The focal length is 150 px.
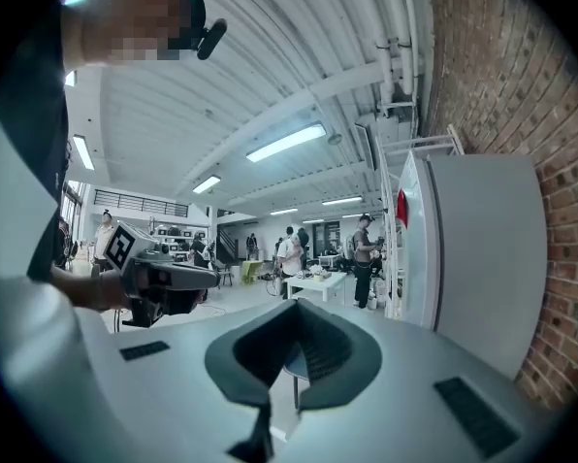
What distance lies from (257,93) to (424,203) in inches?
75.70

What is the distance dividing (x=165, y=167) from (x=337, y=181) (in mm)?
3931

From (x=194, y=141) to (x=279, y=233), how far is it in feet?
10.848

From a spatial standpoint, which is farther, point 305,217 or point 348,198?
point 305,217

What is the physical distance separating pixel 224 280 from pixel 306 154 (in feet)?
14.112

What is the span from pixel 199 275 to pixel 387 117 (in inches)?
78.22

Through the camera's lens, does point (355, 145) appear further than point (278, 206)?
No

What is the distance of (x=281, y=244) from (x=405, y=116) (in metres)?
2.233

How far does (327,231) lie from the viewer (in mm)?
4289

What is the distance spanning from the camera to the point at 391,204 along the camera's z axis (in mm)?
808

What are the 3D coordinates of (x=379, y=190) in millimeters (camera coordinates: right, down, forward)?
(2621, -1180, 3709)

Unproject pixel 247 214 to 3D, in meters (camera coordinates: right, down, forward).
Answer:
(-1.277, -0.536, 4.430)

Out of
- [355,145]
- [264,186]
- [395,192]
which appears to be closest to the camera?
[395,192]

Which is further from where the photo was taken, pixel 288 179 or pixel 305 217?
pixel 305 217

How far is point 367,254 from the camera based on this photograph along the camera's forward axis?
2200 mm

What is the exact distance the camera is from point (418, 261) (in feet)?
1.302

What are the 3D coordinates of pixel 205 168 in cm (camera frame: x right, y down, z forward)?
(-161.1, -119.0, 246.4)

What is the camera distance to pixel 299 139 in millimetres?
1566

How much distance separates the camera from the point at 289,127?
1.842 metres

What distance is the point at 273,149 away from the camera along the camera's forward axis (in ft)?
5.840

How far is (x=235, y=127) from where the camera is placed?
5.790 feet

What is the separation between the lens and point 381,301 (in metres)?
2.104

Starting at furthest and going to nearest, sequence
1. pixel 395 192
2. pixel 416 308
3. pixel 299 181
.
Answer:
pixel 299 181, pixel 395 192, pixel 416 308
